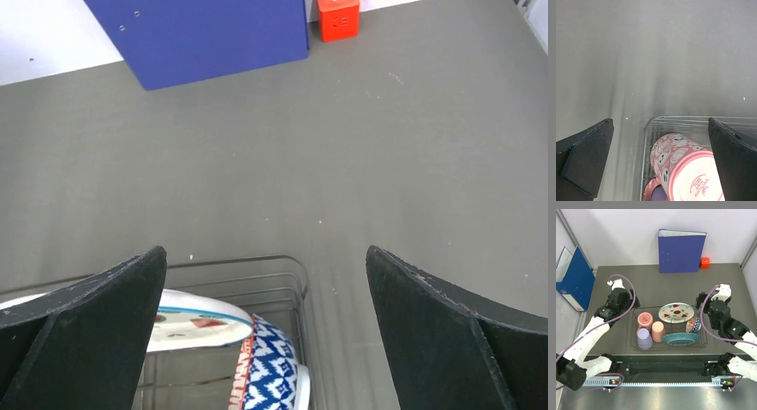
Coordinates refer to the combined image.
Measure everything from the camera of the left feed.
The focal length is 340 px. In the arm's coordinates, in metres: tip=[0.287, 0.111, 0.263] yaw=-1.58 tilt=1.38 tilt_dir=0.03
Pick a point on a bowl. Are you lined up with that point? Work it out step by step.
Bowl: pixel (270, 367)
Where the gripper would land if lowered straight down: (311, 333)
Offset right in the image ≈ -0.022 m
Offset up in the image ≈ -0.039 m
Image right, in the arm's axes = (cos(yaw), sin(yaw)) = (cos(-1.58), sin(-1.58)) = (-0.009, -1.000)
Image up, in the arm's axes = (-sin(yaw), cos(yaw)) = (1.000, -0.009)
Move = offset right × image right + offset up × image up = -0.022 × (-0.009, -1.000) + (-0.039) × (1.000, -0.009) = (-0.039, 0.022) m
Goal = tip + move = (0.287, 0.111) + (-0.039, 0.022) = (0.248, 0.133) m
Distance to move = √((-0.039)² + 0.022²) = 0.045 m
Lined up (within 0.02 m)? 0.045 ≥ 0.02, so no
